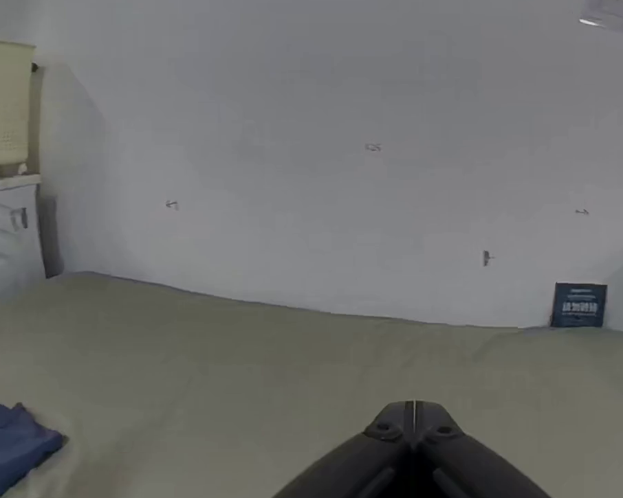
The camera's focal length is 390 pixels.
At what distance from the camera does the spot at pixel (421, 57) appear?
~94.4cm
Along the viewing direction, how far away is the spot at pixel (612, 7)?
~74.4cm
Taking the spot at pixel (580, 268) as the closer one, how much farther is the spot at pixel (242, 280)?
~28.1cm
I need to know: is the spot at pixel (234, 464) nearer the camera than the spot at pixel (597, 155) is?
Yes
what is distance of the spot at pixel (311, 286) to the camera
~117.0cm
